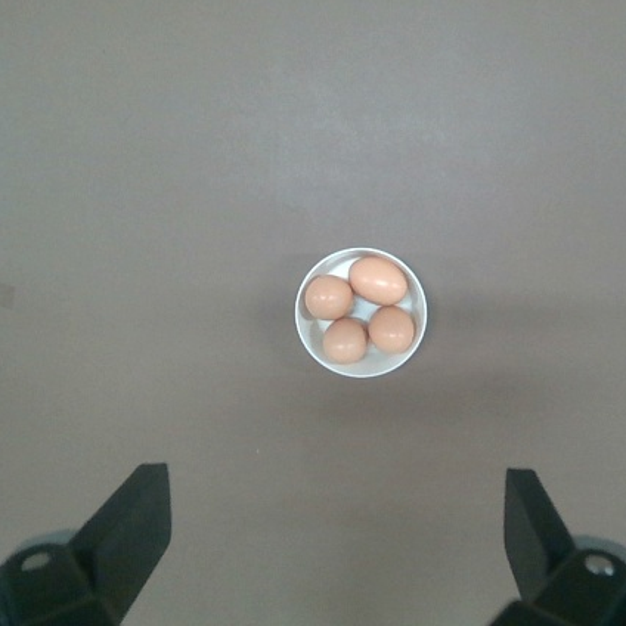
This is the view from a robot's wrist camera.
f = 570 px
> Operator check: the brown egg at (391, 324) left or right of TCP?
Right
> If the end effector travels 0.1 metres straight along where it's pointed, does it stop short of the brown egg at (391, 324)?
Yes
